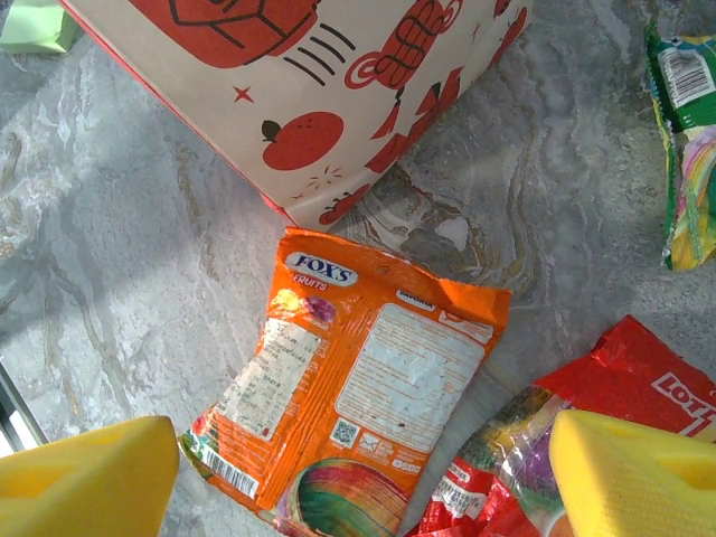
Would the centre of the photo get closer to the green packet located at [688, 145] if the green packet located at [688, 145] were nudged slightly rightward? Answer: no
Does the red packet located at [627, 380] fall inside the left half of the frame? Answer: no
